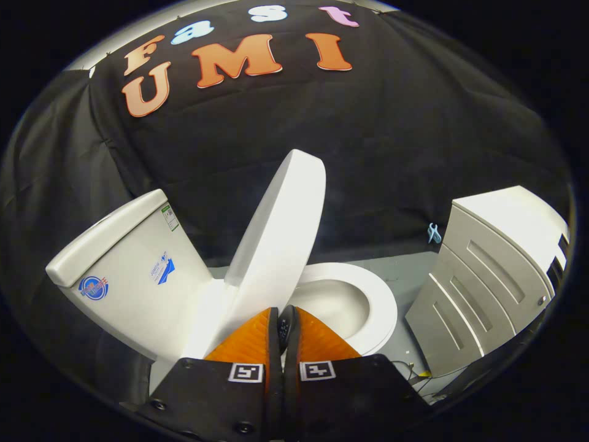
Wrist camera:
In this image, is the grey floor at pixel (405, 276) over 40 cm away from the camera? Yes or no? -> Yes.
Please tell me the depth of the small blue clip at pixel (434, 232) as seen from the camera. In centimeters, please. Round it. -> That's 116 cm.
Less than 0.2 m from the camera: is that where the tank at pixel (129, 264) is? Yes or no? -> No.
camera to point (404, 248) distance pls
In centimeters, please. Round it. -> I'd estimate 124 cm.
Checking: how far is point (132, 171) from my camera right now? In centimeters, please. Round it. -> It's roughly 92 cm from the lens.
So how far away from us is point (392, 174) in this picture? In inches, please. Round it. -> 39 in or so.
